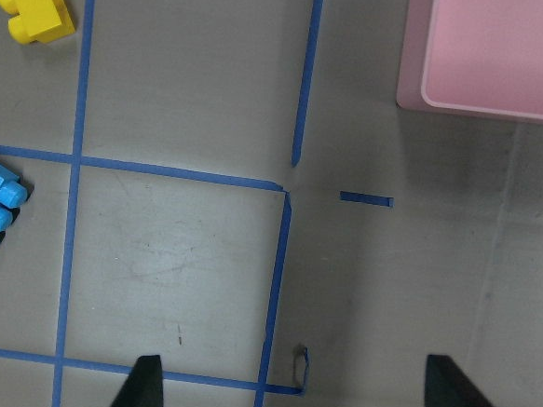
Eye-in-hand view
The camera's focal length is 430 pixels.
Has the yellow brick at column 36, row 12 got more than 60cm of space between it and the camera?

no

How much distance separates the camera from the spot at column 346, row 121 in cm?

about 47.8cm

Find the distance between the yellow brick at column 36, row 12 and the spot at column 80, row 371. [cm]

about 39.9cm

